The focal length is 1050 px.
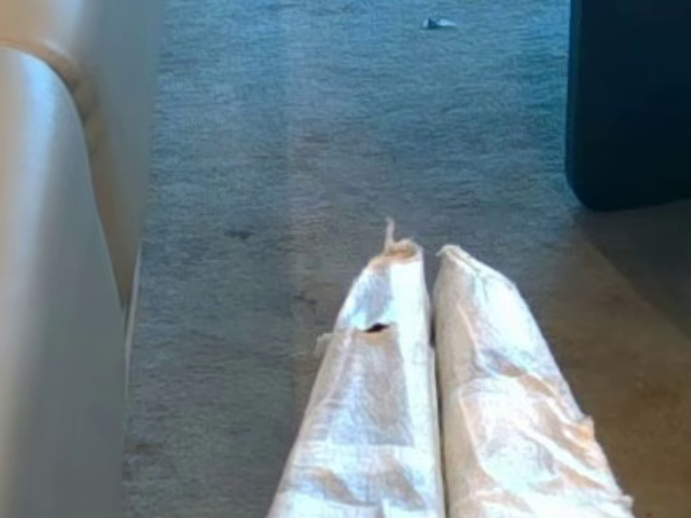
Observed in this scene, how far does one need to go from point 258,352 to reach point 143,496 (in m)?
0.18

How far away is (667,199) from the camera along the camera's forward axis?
108.7 cm

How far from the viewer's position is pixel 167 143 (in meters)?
1.15

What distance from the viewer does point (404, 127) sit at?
3.852 feet

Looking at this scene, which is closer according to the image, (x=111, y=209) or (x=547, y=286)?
(x=111, y=209)

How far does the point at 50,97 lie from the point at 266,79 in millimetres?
707

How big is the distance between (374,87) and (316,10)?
0.570 feet

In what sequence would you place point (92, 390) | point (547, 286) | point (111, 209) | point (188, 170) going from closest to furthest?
point (92, 390) < point (111, 209) < point (547, 286) < point (188, 170)

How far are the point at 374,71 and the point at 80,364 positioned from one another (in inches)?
31.15

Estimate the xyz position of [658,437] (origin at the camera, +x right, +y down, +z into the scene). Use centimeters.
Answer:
(26.9, 15.5, 88.8)

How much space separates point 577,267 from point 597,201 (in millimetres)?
83

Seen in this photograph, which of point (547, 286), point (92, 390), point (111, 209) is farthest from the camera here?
point (547, 286)

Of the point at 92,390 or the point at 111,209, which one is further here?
the point at 111,209

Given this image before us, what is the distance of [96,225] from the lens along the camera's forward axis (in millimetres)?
606

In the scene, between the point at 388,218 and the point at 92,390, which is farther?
the point at 388,218

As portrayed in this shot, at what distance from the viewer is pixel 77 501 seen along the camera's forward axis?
49.0cm

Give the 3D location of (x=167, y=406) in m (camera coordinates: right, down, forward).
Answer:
(-0.157, 0.131, 0.905)

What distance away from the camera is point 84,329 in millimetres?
539

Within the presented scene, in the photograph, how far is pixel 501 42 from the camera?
1287 mm

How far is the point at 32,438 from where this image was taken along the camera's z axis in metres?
0.41

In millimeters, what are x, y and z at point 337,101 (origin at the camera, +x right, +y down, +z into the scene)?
(-10, -178, 1206)

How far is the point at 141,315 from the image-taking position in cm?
97.6

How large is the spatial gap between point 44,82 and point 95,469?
0.672 feet
